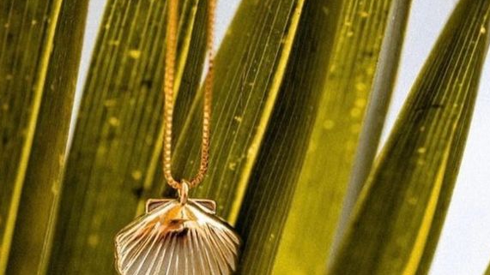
Question: Check: the narrow leaf blade at [342, 116] nearer than 9 in to camera? (yes/no)
Answer: yes

Question: distance camera the scallop shell pendant at [177, 254]
Give it in inches.
Answer: Somewhere near 5.5 in.

Question: Work out how far the point at [119, 20] is from the camera's viewpoint. Give it in inches.
Answer: 5.2 in from the camera.

Question: If I'm looking through this camera, how far away is the point at [256, 38] in inches?
Answer: That's 5.2 in.

